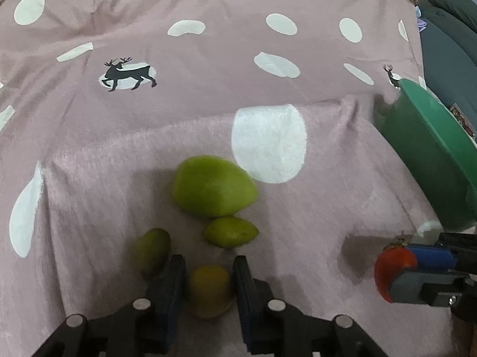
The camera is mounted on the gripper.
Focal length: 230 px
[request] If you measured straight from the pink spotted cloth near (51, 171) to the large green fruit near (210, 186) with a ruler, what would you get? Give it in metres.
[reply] The large green fruit near (210, 186) lies at a distance from the pink spotted cloth near (51, 171) of about 0.10 metres.
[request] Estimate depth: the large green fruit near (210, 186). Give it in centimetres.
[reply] In this image, the depth of the large green fruit near (210, 186) is roughly 12 centimetres.
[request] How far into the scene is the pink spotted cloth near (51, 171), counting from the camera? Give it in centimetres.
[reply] Along the camera's viewing axis, the pink spotted cloth near (51, 171) is 12 centimetres out.
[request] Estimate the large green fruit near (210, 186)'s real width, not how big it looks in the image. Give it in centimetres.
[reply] Measured across, the large green fruit near (210, 186) comes to 4 centimetres.
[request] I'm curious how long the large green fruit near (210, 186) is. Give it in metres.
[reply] Tip to tip, the large green fruit near (210, 186) measures about 0.05 metres.
